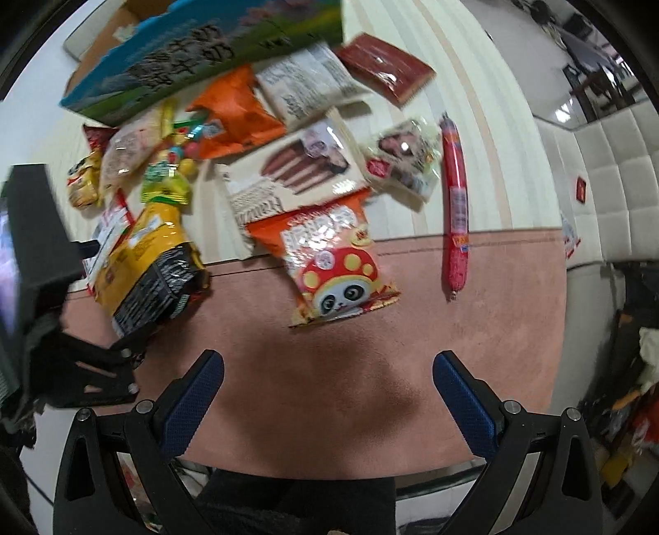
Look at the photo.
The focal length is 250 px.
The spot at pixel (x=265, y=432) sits 0.192 m from the camera.
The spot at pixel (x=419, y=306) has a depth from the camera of 0.175 m.
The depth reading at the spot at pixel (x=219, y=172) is 0.189 m.
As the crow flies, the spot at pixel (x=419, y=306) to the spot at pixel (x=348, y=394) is 0.087 m.
